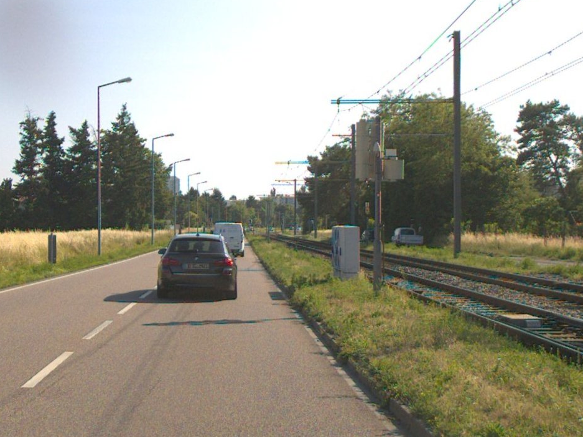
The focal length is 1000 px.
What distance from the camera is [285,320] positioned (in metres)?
18.3

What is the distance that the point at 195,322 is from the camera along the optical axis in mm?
17678

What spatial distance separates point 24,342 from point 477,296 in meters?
13.6

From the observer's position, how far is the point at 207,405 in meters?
9.03

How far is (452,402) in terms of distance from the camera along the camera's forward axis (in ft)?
25.8

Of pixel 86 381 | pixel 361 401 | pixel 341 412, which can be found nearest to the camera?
pixel 341 412

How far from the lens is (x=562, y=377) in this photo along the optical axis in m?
9.28

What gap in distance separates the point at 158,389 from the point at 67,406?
1.31m

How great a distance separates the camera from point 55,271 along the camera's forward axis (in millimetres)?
34832

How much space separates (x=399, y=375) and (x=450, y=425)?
2.46 metres

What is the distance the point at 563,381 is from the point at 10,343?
7787 mm

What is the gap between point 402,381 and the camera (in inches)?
374

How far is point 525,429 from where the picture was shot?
696cm

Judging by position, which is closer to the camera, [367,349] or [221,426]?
[221,426]

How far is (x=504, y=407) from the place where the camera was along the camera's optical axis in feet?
25.1

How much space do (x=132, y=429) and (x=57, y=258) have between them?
3385 centimetres

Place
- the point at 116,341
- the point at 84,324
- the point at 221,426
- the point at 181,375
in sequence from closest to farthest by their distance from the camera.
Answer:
1. the point at 221,426
2. the point at 181,375
3. the point at 116,341
4. the point at 84,324

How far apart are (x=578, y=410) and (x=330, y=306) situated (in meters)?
11.2

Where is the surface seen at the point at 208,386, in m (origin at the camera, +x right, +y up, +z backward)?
(-0.85, -1.65, -10.30)

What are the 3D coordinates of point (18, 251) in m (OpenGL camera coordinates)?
(-9.91, -1.14, -35.86)

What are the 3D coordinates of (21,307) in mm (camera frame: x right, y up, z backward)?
(-5517, -1738, -20139)

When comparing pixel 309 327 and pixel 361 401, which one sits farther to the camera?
pixel 309 327

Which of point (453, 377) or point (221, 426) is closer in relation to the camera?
point (221, 426)
